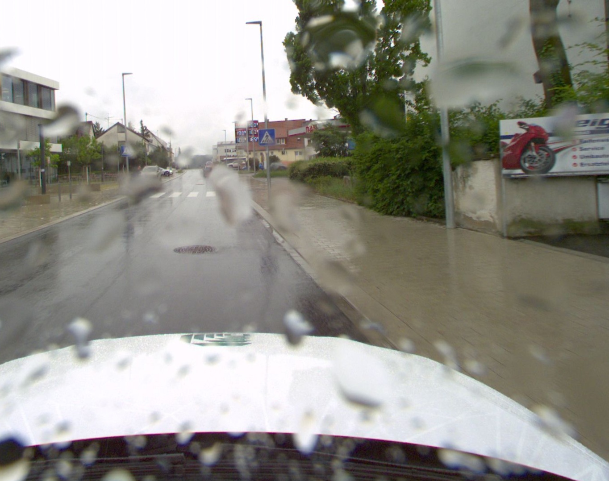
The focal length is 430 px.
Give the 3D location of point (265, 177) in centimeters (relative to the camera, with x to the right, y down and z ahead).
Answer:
(-417, -632, 4378)

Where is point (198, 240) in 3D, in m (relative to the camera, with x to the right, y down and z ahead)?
(-2.28, 0.02, 9.05)

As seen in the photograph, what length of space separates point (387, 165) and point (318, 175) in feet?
47.6

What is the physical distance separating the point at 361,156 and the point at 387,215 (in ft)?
9.59

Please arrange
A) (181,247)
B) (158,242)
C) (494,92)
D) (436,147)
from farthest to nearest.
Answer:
(494,92) > (436,147) > (158,242) > (181,247)

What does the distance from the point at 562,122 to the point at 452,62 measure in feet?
60.0

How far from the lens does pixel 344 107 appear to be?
21233mm

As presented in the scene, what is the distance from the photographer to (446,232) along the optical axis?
10.1m

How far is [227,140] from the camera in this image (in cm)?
1885

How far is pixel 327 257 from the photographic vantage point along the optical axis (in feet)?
24.1

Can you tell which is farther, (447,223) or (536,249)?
(447,223)

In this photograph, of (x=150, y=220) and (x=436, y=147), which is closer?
(x=436, y=147)

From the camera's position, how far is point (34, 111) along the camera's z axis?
45.5 meters

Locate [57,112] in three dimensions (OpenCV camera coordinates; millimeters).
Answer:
(-32589, -16356, 50312)

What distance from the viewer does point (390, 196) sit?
1194cm

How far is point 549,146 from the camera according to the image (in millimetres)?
8295

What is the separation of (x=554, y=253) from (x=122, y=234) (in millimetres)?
26018

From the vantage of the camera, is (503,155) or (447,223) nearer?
(503,155)

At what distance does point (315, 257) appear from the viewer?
7.34m

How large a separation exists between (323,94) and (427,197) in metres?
13.5

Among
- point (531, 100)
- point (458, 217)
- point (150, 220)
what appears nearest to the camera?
point (458, 217)

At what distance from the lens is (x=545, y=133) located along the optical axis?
8244mm

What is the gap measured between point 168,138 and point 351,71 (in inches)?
561
